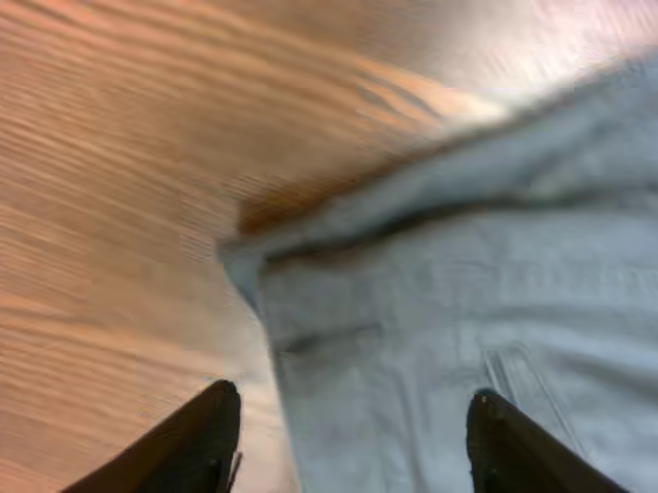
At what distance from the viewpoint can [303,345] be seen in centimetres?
22.3

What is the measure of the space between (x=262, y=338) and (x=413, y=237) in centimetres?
9.3

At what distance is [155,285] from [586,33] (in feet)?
0.72

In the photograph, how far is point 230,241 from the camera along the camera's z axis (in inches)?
8.41

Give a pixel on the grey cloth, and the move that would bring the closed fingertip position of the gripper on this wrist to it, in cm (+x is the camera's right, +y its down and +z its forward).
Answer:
(533, 301), offset (9.0, -0.8, 10.6)

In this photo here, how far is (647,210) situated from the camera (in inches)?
7.06

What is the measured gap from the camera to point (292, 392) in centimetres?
23.4

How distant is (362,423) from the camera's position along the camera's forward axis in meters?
0.24

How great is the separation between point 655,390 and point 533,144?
0.14 m

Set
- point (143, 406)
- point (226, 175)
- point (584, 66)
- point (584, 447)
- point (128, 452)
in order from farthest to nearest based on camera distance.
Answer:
point (143, 406)
point (584, 447)
point (226, 175)
point (584, 66)
point (128, 452)

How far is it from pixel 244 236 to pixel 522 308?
0.441 ft

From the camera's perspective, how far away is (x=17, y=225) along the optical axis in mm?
228

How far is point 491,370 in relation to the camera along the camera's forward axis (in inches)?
8.50

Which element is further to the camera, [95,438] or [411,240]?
[95,438]

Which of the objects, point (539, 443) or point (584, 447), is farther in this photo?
point (584, 447)

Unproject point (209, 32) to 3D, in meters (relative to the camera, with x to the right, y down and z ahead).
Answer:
(-0.048, -0.087, 0.184)

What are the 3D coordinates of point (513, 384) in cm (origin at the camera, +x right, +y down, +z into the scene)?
(9.2, 6.9, 21.7)

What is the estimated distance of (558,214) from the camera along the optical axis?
7.32 inches
